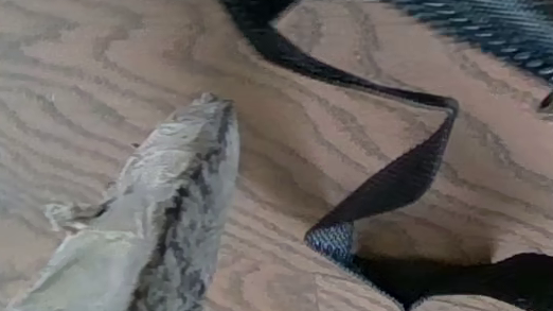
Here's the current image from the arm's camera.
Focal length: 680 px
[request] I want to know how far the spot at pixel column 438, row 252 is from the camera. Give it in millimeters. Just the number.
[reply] 283
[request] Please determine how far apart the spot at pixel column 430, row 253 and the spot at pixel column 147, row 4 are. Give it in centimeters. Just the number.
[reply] 17.2
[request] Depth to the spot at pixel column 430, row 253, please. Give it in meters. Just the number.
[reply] 0.285
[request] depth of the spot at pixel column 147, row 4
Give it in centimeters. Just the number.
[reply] 33.4
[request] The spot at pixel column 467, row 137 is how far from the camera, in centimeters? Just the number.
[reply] 25.7
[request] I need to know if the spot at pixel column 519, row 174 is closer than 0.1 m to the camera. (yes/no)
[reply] No.
